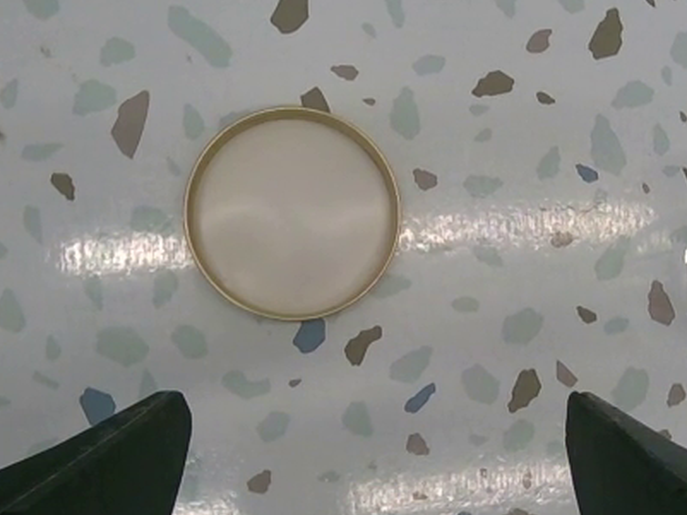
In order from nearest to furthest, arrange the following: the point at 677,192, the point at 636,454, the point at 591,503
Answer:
the point at 636,454 → the point at 591,503 → the point at 677,192

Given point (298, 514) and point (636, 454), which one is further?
point (298, 514)

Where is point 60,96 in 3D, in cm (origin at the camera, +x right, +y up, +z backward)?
(-11.2, 6.4, -28.1)

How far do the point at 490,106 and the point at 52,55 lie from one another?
18.0 centimetres

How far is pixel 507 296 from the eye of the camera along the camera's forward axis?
285 millimetres

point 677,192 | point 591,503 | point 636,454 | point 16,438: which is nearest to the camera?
point 636,454

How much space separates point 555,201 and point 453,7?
95 millimetres

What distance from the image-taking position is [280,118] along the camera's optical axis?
0.28 meters

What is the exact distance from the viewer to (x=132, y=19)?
285 millimetres

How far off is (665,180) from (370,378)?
16.0 centimetres

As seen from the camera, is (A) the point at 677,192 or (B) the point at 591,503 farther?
(A) the point at 677,192

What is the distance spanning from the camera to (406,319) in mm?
282

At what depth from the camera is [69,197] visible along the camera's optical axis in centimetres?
27.9

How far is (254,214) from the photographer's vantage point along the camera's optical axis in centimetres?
28.0

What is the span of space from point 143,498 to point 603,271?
0.23m

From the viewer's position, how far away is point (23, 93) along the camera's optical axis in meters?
0.28

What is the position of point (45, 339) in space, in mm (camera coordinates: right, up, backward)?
(-117, -33, -275)

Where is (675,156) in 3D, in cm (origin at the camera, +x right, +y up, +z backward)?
(15.2, 4.6, -29.3)

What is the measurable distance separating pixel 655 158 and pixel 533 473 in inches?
5.98

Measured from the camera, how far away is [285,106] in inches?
10.82

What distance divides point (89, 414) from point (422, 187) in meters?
0.16

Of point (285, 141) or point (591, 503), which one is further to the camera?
point (285, 141)

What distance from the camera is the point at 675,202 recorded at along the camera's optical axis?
0.29 metres
